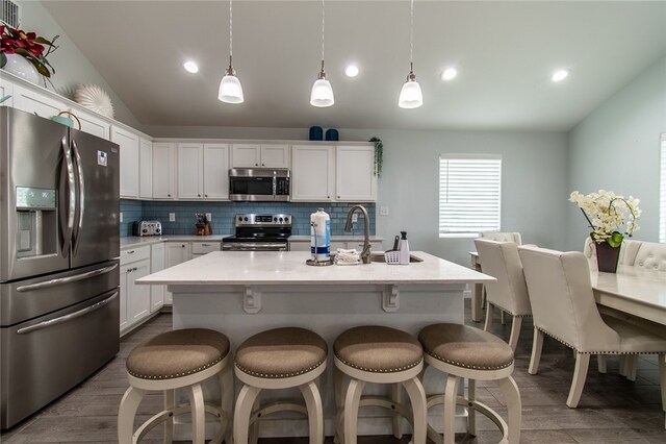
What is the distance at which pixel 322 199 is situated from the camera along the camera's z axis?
411 centimetres

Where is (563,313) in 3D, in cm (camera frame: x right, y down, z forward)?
(153, 60, 198)

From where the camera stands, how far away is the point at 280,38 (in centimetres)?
305

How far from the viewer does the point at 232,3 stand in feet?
8.93

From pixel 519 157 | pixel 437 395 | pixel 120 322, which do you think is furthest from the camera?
pixel 519 157

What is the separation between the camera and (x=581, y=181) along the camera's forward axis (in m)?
4.31

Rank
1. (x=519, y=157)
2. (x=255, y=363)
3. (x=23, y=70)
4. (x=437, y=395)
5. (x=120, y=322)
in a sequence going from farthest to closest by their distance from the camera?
(x=519, y=157), (x=120, y=322), (x=23, y=70), (x=437, y=395), (x=255, y=363)

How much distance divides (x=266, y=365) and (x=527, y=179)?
15.7 feet

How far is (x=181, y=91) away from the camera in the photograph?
3666mm

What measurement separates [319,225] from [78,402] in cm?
199

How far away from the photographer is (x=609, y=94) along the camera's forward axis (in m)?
3.80

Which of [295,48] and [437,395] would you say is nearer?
[437,395]

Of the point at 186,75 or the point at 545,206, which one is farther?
the point at 545,206

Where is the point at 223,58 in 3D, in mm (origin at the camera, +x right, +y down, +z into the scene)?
(-1192, -1768, 3240)

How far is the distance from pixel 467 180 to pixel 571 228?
1686 mm

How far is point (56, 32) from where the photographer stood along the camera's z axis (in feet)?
9.68

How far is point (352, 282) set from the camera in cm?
135

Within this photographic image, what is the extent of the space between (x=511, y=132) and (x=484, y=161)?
22.8 inches

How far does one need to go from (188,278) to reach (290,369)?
60cm

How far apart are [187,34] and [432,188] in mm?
3576

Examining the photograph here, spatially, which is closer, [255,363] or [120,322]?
[255,363]

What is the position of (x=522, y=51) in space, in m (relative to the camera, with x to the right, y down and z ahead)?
(2.04, -1.83, 3.21)

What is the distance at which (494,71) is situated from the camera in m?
3.43
